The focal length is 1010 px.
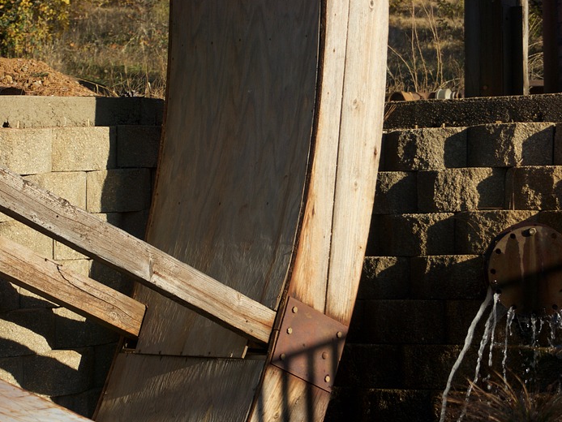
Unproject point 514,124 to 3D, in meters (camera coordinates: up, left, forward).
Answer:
(0.44, -1.18, 5.10)

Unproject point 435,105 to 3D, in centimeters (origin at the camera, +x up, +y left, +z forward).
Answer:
(58, -86, 561)

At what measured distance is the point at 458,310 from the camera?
191 inches

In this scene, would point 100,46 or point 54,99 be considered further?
point 100,46

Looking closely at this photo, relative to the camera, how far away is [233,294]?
412 centimetres

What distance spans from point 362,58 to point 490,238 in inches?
42.5

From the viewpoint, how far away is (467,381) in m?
4.72

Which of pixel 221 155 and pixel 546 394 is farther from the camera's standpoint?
pixel 221 155

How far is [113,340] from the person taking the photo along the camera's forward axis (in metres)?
5.04

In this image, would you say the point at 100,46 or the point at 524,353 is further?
the point at 100,46

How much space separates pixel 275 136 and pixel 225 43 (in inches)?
22.5

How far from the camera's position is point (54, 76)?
6110 millimetres

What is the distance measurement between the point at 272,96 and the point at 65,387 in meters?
1.70

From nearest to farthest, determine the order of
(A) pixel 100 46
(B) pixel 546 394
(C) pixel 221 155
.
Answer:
(B) pixel 546 394, (C) pixel 221 155, (A) pixel 100 46

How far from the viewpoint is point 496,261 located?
466 cm

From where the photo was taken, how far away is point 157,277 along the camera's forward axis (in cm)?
393

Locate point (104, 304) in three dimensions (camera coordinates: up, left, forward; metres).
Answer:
(-0.41, 0.78, 4.46)

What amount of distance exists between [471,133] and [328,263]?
47.5 inches

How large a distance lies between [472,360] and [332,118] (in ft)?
4.27

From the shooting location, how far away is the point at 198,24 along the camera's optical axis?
499 cm

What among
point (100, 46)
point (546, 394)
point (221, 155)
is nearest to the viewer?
point (546, 394)

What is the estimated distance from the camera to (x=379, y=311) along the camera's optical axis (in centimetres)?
513

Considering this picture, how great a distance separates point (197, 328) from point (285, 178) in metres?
0.79
